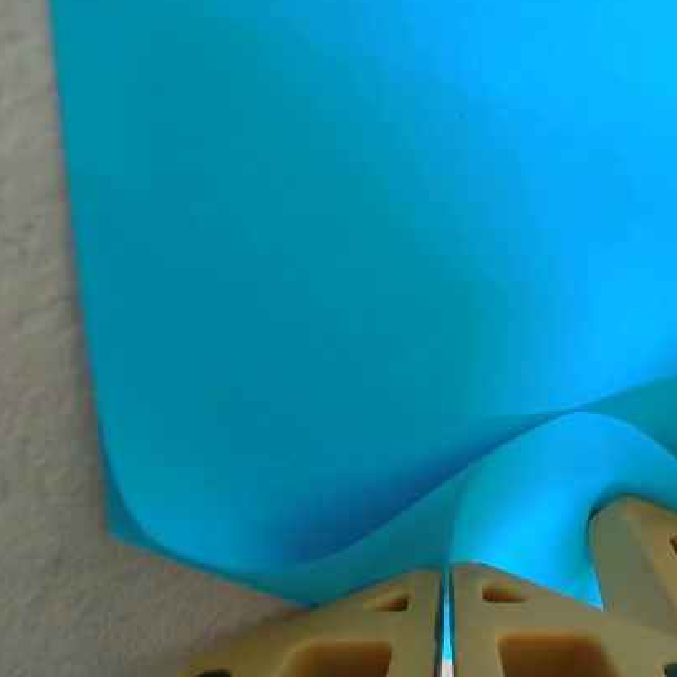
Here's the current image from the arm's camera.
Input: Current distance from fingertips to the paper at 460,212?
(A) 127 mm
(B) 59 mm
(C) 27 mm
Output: (B) 59 mm
